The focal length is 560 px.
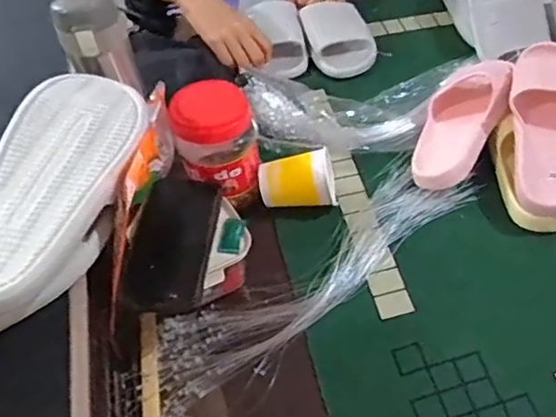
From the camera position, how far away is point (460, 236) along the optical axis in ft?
2.15

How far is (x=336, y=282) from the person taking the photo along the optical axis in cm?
62.3

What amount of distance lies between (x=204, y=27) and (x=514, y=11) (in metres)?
0.47

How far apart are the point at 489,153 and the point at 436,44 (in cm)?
26.8

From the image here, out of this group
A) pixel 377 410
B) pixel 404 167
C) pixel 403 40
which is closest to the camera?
pixel 377 410

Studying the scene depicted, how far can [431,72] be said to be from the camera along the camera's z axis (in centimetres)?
86.6

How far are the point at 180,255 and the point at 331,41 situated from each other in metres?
0.42

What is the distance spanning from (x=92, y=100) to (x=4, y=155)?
0.09 metres

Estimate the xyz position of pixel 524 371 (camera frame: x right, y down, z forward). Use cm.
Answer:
(25.2, 16.8, 54.0)

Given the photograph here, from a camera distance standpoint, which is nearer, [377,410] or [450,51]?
[377,410]

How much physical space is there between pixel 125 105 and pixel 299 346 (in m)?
0.29

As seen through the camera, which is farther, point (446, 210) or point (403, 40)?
point (403, 40)

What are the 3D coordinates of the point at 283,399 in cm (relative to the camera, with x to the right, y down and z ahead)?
(0.7, 18.7, 55.7)

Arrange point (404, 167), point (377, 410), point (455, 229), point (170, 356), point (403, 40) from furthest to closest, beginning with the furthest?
point (403, 40) → point (404, 167) → point (455, 229) → point (170, 356) → point (377, 410)

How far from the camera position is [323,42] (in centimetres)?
87.7

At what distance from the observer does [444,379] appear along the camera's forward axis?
549mm

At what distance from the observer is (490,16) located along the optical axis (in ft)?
2.82

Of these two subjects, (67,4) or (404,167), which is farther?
(404,167)

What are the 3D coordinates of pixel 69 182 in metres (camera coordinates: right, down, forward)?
(-0.171, -0.021, 0.519)

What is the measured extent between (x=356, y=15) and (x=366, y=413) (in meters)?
0.62

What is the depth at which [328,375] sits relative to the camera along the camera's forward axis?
22.13 inches

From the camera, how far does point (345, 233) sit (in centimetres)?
67.5

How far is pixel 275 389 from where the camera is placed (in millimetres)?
563
